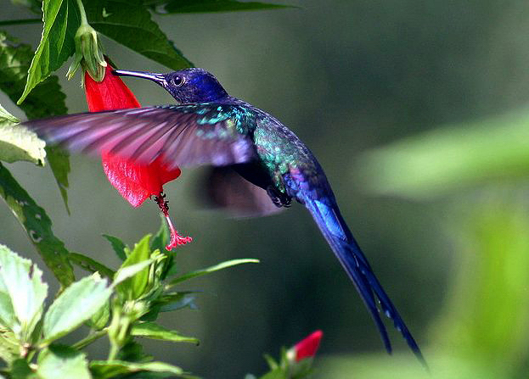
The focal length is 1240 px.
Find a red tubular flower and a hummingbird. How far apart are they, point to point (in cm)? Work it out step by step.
Red tubular flower: pixel (124, 168), depth ≈ 45.5 cm
Hummingbird: pixel (231, 159), depth ≈ 46.3 cm
Gap across the image ≈ 3.9 cm
Depth gap = 46.3 - 45.5 = 0.8 cm
Straight-line distance = √(gap across the image² + depth gap²) = √(3.9² + 0.8²) = 4.0 cm
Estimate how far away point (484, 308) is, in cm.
21.4
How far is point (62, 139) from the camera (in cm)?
39.8
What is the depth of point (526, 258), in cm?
21.4
